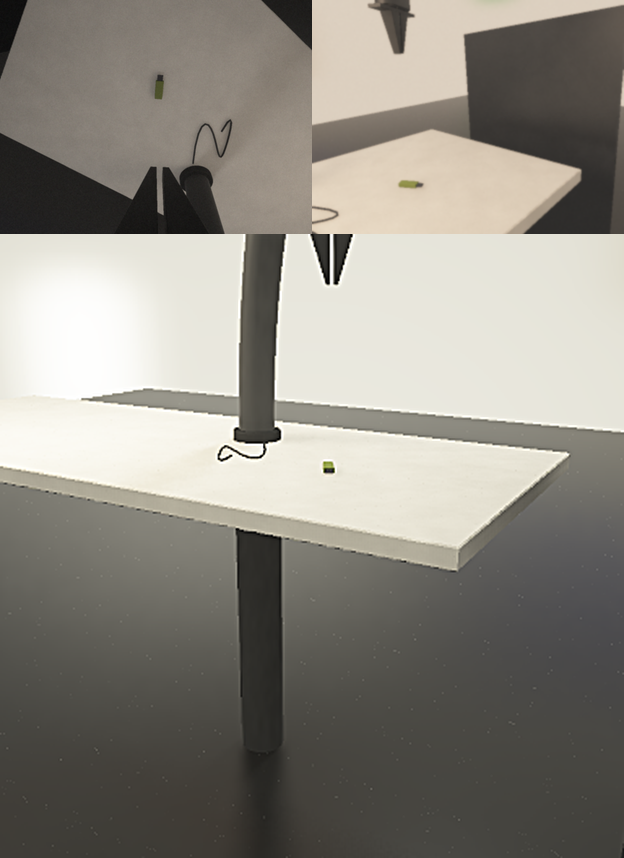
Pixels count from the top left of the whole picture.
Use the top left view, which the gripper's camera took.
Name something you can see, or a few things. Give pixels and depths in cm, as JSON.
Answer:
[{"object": "USB stick", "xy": [159, 87], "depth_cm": 41.8}]

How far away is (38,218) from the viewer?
66.43 inches

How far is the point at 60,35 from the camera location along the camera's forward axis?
382 mm

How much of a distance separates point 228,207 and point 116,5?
2.032 ft

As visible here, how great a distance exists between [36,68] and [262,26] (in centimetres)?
46.4

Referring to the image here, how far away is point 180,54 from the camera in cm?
39.5

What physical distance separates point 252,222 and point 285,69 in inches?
19.48

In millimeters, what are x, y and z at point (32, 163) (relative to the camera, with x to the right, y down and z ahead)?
(-898, 335, 1397)

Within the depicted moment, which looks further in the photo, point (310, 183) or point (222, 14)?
point (310, 183)

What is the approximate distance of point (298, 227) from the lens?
640 mm

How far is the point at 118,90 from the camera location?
1.420ft

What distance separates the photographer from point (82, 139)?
49.5cm

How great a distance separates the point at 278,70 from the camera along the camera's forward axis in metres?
0.408

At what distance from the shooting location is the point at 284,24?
1.209ft

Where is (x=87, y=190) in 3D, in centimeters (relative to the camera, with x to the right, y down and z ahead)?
(-54.1, 58.0, 151.9)

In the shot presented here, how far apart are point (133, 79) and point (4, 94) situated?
0.303 m
